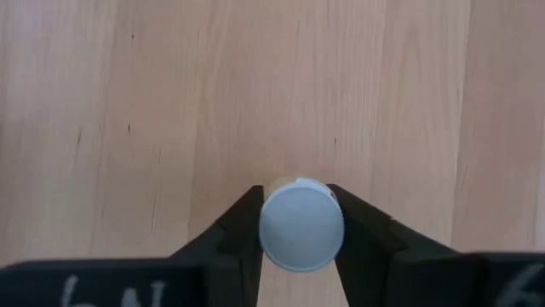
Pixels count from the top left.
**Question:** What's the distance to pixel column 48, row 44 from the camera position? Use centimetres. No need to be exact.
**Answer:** 14 centimetres

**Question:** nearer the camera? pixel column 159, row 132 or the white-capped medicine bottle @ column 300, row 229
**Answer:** the white-capped medicine bottle @ column 300, row 229

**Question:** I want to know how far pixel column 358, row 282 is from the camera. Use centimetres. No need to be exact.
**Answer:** 8 centimetres

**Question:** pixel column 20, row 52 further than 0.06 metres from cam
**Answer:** yes

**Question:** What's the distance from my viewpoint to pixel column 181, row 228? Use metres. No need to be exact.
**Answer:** 0.14 metres

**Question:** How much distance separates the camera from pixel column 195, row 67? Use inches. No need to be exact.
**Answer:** 6 inches

